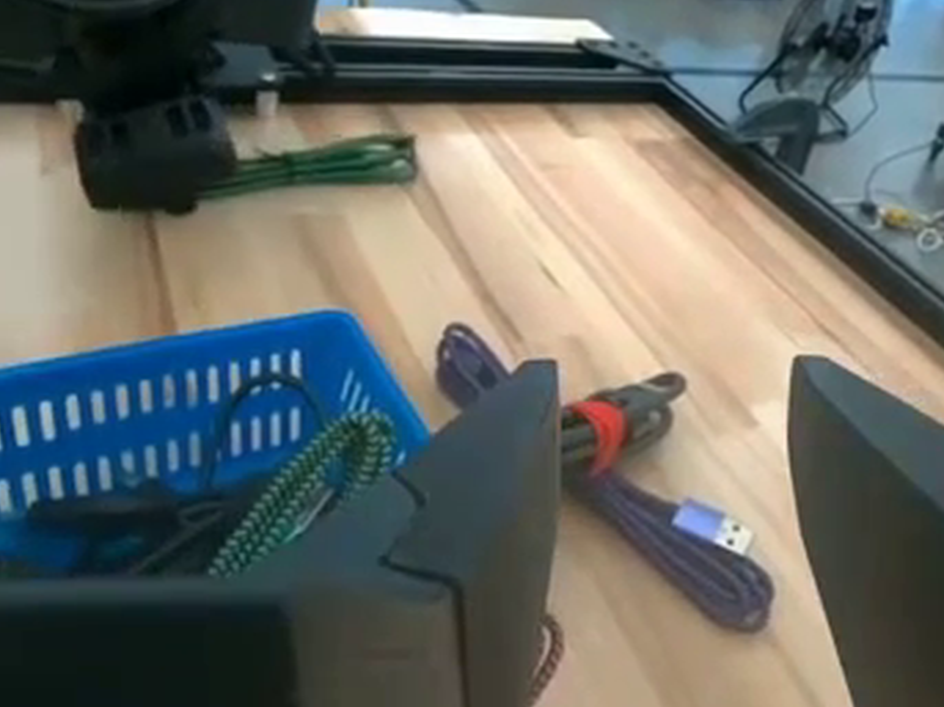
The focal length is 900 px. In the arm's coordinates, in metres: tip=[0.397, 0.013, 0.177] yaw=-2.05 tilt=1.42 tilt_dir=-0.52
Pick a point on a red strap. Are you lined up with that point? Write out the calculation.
Red strap: pixel (595, 411)
Going straight down, the gripper lands: below the image
Gap right in the image ≈ 0.021 m
Gap up in the image ≈ 0.173 m
Image right, in the arm's axes = (cos(yaw), sin(yaw)) = (cos(-2.05), sin(-2.05)) = (-0.461, -0.887)
Image up, in the arm's axes = (-sin(yaw), cos(yaw)) = (0.887, -0.461)
Move = gap right · image right + gap up · image up = 0.021 · (-0.461, -0.887) + 0.173 · (0.887, -0.461) = (0.144, -0.098) m
New position = tip + move = (0.397, 0.013) + (0.144, -0.098) = (0.541, -0.085) m
Length of the move = √(0.144² + (-0.098)²) = 0.174 m
Lined up (within 0.02 m)? 0.174 ≥ 0.02, so no
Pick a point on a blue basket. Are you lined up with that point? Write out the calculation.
Blue basket: pixel (83, 425)
Going straight down, the gripper lands: below the image
Gap right in the image ≈ -0.143 m
Gap up in the image ≈ 0.127 m
Image right, in the arm's axes = (cos(yaw), sin(yaw)) = (cos(-2.05), sin(-2.05)) = (-0.461, -0.887)
Image up, in the arm's axes = (-sin(yaw), cos(yaw)) = (0.887, -0.461)
Move = gap right · image right + gap up · image up = -0.143 · (-0.461, -0.887) + 0.127 · (0.887, -0.461) = (0.179, 0.068) m
New position = tip + move = (0.397, 0.013) + (0.179, 0.068) = (0.576, 0.081) m
Length of the move = √(0.179² + 0.068²) = 0.191 m
Lined up (within 0.02 m)? 0.191 ≥ 0.02, so no
